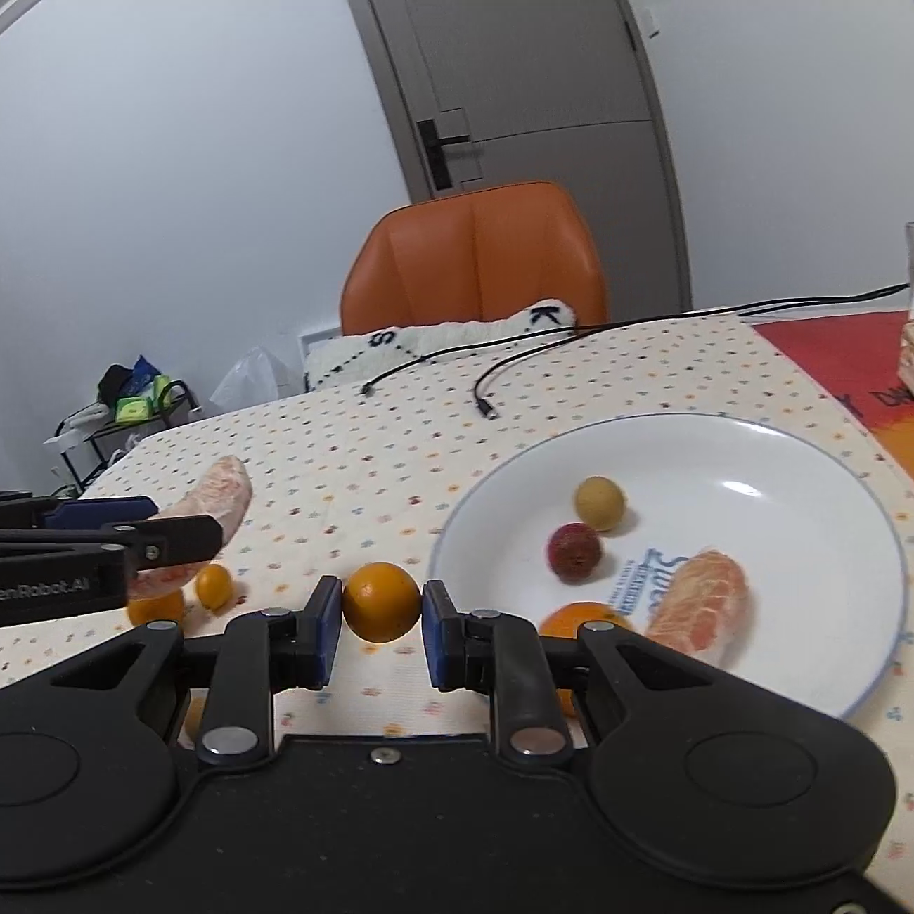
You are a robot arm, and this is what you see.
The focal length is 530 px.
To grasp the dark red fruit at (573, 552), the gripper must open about 26 millimetres.
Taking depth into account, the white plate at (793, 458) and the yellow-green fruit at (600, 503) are 107 millimetres apart.
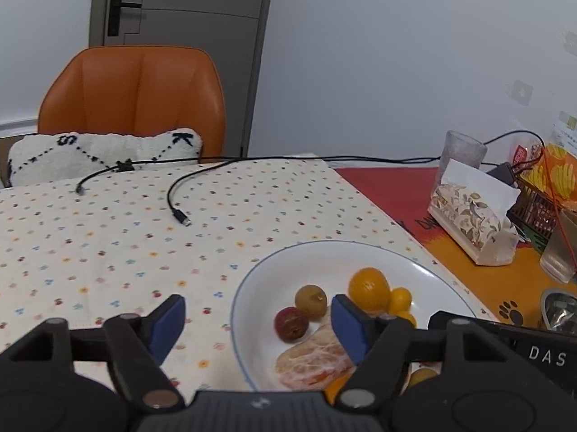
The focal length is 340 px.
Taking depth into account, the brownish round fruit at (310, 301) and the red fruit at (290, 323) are 28 millimetres apart.
